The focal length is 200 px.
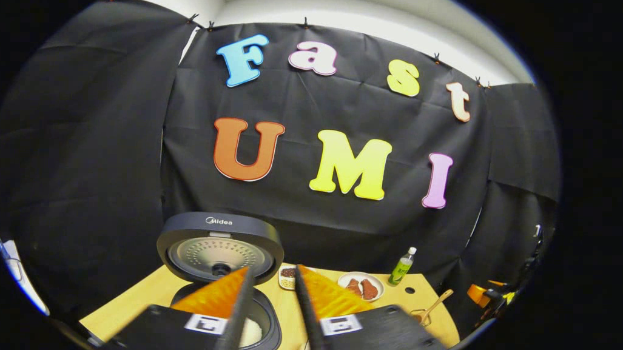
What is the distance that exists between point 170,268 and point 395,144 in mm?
941

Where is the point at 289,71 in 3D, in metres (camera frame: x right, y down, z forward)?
(-0.077, -0.532, 0.755)

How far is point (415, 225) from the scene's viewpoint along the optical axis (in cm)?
81.6

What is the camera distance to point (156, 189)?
0.683 meters

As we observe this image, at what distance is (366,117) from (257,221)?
28.61 inches

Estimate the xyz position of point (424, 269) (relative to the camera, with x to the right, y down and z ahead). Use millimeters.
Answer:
(590, 509, 738)

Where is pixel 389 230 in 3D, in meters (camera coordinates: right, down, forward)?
(0.377, 0.289, 0.834)

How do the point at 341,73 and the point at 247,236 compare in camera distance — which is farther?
the point at 341,73

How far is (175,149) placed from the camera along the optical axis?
2.411 ft

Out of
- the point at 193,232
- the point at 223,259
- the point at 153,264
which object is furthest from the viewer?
the point at 153,264

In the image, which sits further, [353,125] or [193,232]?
[353,125]

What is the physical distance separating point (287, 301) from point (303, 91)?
90.0 centimetres

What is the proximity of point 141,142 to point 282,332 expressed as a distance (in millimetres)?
944

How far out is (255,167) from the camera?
797 mm

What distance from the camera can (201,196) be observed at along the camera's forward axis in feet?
2.556

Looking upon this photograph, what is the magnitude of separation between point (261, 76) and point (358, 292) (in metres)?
1.061

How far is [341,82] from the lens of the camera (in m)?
0.775

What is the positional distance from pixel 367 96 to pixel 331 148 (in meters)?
0.333

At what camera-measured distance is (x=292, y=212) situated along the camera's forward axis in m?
0.813

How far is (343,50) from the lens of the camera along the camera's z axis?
2.479 ft

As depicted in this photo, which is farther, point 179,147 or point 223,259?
point 179,147

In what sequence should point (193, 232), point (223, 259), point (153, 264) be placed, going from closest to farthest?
point (193, 232)
point (223, 259)
point (153, 264)

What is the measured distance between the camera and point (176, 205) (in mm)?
777
